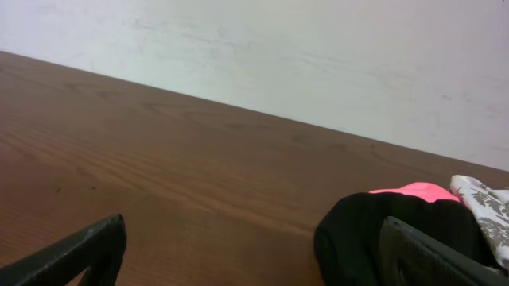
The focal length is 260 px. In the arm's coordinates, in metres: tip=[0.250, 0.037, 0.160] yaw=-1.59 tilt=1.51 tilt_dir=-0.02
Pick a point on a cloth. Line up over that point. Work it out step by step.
Cloth: pixel (426, 191)
Going straight down, the gripper lands: below the picture
Error right in the picture: about 0.236 m
Error up in the picture: about 0.196 m
Picture right, in the arm's axes = (cos(yaw), sin(yaw)) = (cos(-1.59), sin(-1.59)) = (-0.019, -1.000)
Picture up, in the arm's axes = (-sin(yaw), cos(yaw)) = (1.000, -0.019)
Move = error right * picture right + error up * picture up = 0.236 * (-0.019, -1.000) + 0.196 * (1.000, -0.019) = (0.192, -0.240) m
Goal = tip + move = (0.250, 0.037) + (0.192, -0.240) = (0.442, -0.203) m
Distance to move = sqrt(0.192^2 + (-0.240)^2) = 0.307 m
Lined up before moving (within 0.02 m)? 0.307 >= 0.02, so no
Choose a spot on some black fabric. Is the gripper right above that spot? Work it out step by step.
Black fabric: pixel (347, 234)
Going straight down, the gripper lands: below the picture
Error right in the picture: about 0.118 m
Error up in the picture: about 0.131 m
Picture right, in the arm's axes = (cos(yaw), sin(yaw)) = (cos(-1.59), sin(-1.59)) = (-0.019, -1.000)
Picture up, in the arm's axes = (-sin(yaw), cos(yaw)) = (1.000, -0.019)
Move = error right * picture right + error up * picture up = 0.118 * (-0.019, -1.000) + 0.131 * (1.000, -0.019) = (0.129, -0.120) m
Goal = tip + move = (0.250, 0.037) + (0.129, -0.120) = (0.379, -0.083) m
Distance to move = sqrt(0.129^2 + (-0.120)^2) = 0.176 m
Lined up (within 0.02 m)? 0.176 >= 0.02, so no
